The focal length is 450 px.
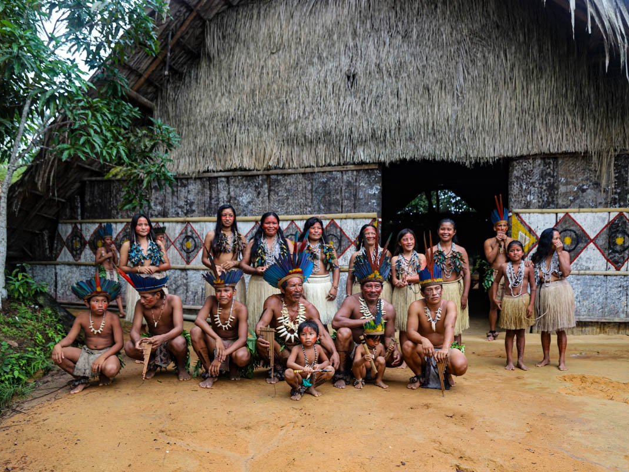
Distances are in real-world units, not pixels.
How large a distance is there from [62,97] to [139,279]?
2.31m

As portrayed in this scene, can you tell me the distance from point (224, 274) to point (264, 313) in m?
0.50

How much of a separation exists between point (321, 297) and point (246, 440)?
2.36 meters

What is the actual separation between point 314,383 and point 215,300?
3.95 feet

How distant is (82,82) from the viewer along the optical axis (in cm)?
476

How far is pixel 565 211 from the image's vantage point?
6.00 meters

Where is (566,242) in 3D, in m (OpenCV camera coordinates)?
(3.42, 0.09, 5.97)

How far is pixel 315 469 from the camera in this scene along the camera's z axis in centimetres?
238

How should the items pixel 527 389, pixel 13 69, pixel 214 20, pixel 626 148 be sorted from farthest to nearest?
1. pixel 214 20
2. pixel 626 148
3. pixel 13 69
4. pixel 527 389

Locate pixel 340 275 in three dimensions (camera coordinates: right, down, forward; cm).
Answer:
(38, 58, 658)

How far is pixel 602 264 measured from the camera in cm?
591

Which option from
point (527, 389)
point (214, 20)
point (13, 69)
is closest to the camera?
point (527, 389)

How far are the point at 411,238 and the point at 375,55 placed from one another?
3.32 m

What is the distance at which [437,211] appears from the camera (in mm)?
12932

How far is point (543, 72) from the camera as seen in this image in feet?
19.8

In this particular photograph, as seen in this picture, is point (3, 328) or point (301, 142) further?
point (301, 142)

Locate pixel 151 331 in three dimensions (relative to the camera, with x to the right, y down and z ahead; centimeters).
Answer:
(-147, 86, 410)

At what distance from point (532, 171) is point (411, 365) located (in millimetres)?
3784

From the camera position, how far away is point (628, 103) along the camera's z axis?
18.9 feet

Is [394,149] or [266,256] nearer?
[266,256]

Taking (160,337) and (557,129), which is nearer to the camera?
(160,337)

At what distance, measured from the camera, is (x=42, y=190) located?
6.83 metres

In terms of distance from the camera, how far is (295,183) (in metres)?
6.83
